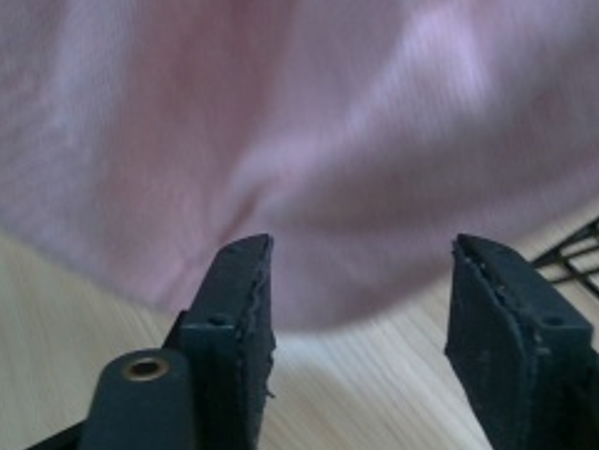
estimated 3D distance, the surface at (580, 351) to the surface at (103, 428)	6.0 centimetres
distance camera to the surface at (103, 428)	6.1 centimetres
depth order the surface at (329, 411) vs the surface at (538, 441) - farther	The surface at (329, 411)
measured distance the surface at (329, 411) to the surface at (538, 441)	19.1 centimetres
